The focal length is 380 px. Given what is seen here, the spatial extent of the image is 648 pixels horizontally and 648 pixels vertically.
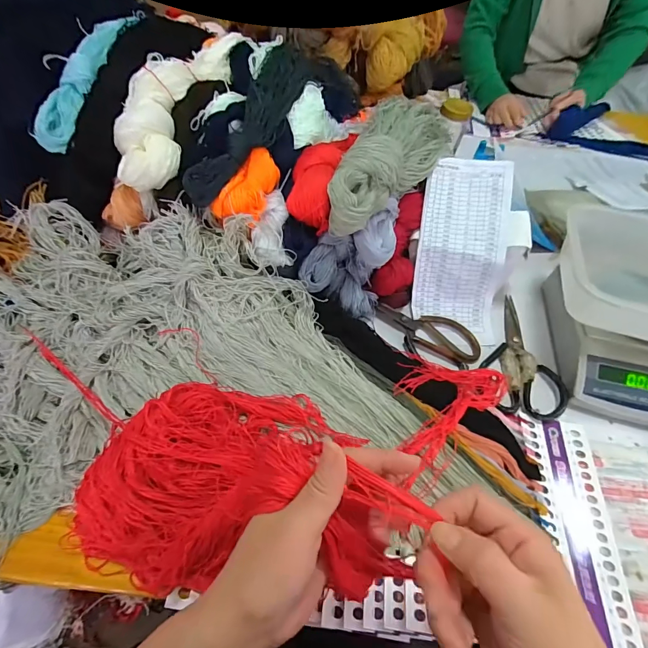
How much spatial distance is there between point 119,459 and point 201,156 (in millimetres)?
360

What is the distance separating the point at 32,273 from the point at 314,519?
1.463 ft

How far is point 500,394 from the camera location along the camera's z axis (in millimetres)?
518

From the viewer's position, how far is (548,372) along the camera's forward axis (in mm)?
542

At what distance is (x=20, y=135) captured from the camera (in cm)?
44.9

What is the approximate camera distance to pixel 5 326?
42.9 cm

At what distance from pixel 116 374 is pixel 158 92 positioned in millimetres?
340

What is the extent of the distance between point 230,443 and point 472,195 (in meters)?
0.48

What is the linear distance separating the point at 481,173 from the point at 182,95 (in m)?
0.43

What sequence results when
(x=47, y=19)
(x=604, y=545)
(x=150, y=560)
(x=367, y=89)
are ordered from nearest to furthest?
(x=150, y=560) < (x=604, y=545) < (x=47, y=19) < (x=367, y=89)

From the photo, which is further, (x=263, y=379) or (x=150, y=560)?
(x=263, y=379)

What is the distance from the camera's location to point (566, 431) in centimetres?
49.6

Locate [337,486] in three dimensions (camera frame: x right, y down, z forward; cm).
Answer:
(0.8, 9.4, 21.5)

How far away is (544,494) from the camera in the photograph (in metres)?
0.43

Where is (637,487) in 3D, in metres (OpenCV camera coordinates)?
(0.373, 0.195, 0.460)

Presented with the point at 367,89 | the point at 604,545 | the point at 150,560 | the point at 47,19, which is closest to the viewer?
the point at 150,560

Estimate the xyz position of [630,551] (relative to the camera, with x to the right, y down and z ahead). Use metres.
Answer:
(0.330, 0.246, 0.412)

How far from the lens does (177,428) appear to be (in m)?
0.36

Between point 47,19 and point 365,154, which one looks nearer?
point 365,154

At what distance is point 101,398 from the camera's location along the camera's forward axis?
16.29 inches

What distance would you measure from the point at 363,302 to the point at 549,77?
112.4cm

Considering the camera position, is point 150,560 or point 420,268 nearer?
point 150,560

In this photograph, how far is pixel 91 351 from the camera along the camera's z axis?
0.42 meters
